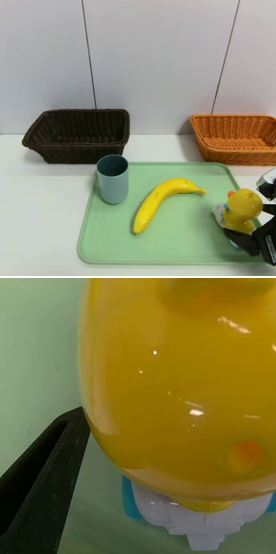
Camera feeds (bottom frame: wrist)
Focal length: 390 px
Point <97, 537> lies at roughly 15.7 cm from the camera.
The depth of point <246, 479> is 6.8 cm.
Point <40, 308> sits 18.0 cm from the camera.
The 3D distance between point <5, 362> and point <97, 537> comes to 8.4 cm.
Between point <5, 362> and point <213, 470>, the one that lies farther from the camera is point <5, 362>.
